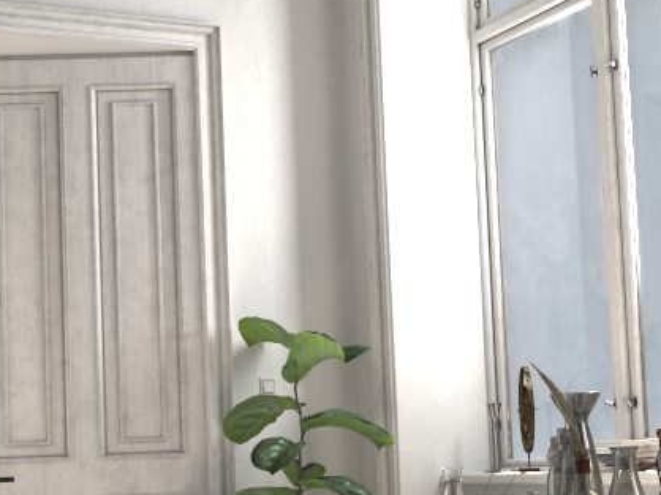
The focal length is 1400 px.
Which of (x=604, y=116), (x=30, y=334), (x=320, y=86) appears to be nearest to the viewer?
(x=604, y=116)

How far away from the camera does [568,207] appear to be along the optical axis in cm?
578

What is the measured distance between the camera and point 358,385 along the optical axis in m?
6.24

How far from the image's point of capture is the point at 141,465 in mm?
5886

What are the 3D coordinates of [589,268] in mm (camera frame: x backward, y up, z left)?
(-5653, -85, -1028)

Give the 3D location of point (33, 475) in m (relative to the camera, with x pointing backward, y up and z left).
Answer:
(-5.84, -0.96, 1.26)

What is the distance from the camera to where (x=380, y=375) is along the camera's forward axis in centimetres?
603

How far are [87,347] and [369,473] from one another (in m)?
1.35

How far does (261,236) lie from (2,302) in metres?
1.16

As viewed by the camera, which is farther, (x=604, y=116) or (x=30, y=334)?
(x=30, y=334)

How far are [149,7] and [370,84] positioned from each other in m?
1.02

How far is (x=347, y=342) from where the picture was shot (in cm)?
629

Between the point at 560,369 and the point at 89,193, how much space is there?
213 centimetres

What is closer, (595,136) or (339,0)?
(595,136)

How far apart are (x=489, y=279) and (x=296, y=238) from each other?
870mm

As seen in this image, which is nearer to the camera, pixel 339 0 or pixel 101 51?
pixel 101 51

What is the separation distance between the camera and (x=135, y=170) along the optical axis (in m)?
6.09

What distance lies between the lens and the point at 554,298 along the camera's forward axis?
5.85m

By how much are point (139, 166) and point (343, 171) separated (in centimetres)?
94

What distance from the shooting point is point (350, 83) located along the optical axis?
6.41 meters

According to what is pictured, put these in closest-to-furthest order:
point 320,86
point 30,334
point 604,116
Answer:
point 604,116 → point 30,334 → point 320,86

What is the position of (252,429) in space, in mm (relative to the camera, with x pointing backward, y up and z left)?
(-5920, -773, 333)

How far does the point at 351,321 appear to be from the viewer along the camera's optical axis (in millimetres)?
6314
